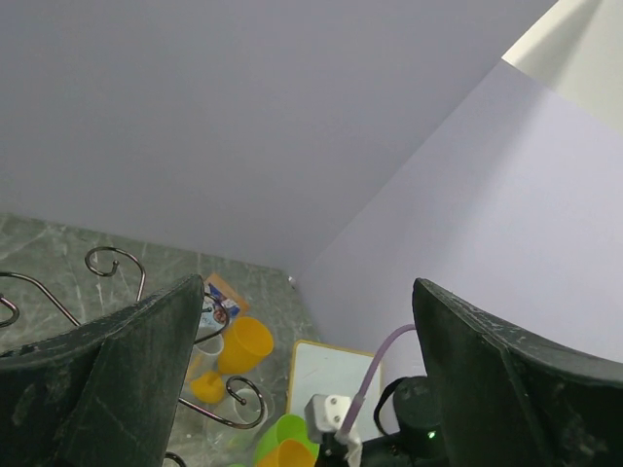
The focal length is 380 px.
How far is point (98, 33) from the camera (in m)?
0.591
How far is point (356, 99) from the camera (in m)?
0.873
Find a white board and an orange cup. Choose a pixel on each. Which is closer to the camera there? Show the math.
White board: at (327, 370), depth ≈ 83.8 cm
Orange cup: at (243, 352), depth ≈ 65.0 cm
Comparison: 65.0 < 83.8
Answer: orange cup
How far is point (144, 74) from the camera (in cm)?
66.0
